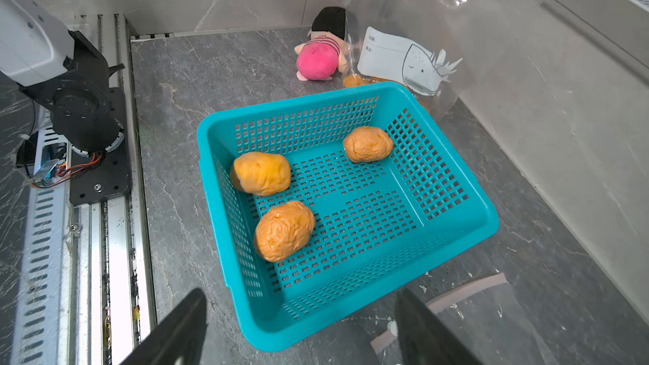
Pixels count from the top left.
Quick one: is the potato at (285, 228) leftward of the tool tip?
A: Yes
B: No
A
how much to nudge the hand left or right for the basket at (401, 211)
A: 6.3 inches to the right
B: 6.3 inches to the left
A
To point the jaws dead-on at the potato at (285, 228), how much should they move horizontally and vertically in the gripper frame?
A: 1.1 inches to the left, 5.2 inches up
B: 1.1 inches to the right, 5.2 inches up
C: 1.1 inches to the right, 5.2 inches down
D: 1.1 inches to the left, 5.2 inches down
D
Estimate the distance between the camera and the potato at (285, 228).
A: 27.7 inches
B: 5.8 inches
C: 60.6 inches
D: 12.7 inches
D
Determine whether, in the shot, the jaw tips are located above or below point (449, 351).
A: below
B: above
B
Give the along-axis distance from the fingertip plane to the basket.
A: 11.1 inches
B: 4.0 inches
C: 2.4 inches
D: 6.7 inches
A
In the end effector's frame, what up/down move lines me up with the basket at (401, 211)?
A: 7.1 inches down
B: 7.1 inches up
A
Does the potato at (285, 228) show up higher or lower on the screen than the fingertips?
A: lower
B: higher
B
